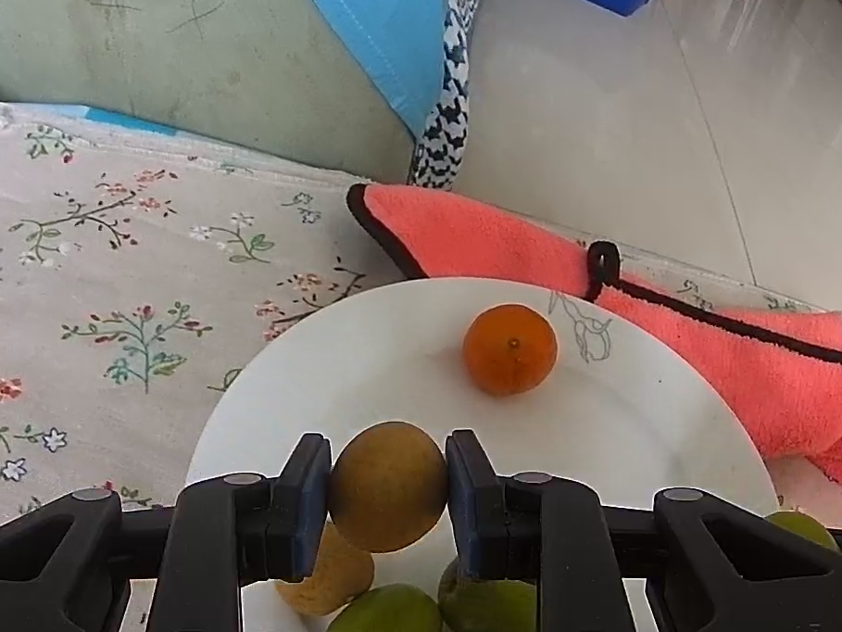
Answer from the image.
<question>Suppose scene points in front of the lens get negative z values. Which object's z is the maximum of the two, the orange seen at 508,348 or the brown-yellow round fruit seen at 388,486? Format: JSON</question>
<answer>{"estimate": "the brown-yellow round fruit"}</answer>
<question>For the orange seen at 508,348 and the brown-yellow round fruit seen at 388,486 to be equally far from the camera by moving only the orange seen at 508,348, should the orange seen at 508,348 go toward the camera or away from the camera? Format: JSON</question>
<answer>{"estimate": "toward the camera"}</answer>
